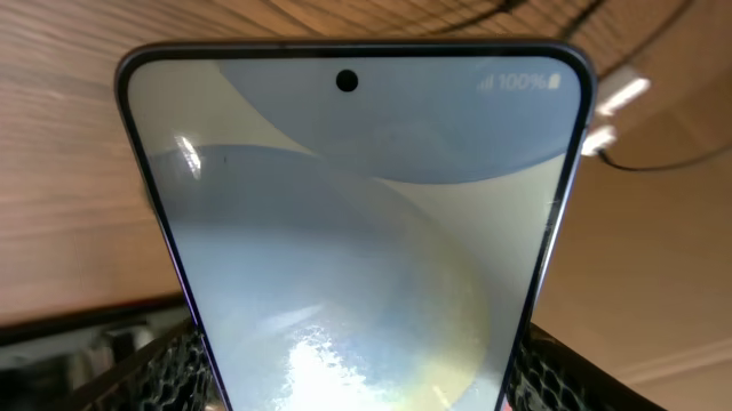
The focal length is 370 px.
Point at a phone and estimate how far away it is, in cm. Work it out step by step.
Pixel: (357, 163)
Edges: (160, 224), (557, 224)
Span in the image = 557 - 160 = 397 px
Physical span ≈ 7.4 cm
Distance = focal length · physical span / span in the image = 370 · 7.4 / 397 = 6.9 cm
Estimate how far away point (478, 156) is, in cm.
6.1
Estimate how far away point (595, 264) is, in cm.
82.2
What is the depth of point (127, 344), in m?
0.41
